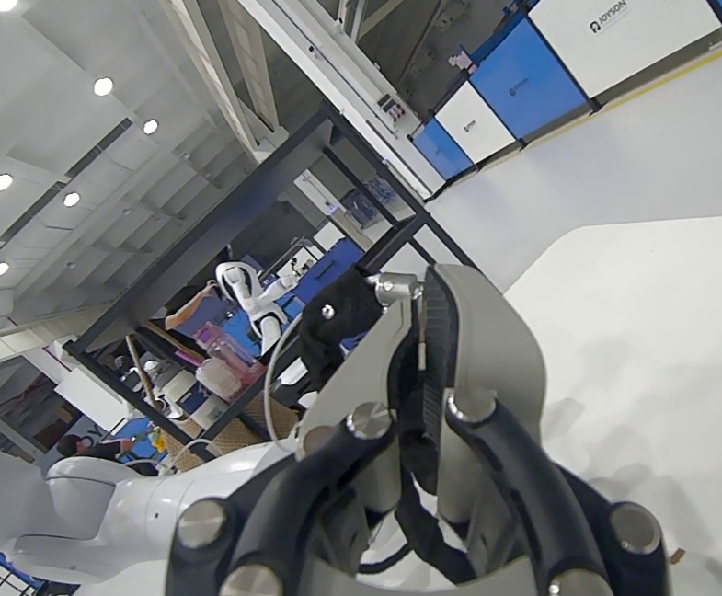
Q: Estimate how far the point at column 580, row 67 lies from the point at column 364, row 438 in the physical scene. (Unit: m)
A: approximately 5.013 metres
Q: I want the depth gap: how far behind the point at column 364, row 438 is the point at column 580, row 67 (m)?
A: approximately 3.894 metres
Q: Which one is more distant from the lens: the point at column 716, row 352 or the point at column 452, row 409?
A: the point at column 716, row 352
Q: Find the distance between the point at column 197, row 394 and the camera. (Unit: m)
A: approximately 1.127 metres
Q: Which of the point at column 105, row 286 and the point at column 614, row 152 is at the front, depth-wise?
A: the point at column 614, row 152
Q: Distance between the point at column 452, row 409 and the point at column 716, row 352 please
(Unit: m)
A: approximately 0.334 metres
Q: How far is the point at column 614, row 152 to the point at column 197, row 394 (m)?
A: approximately 3.308 metres
